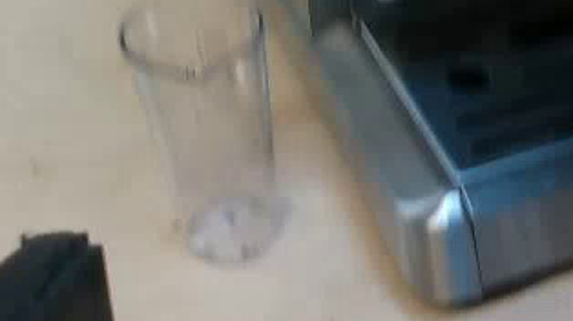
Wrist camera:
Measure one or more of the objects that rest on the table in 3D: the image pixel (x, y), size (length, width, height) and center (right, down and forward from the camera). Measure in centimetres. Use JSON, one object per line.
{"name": "clear drinking glass", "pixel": [201, 68], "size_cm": [5.1, 4.9, 11.3], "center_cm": [-2.8, -0.8, 44.3]}

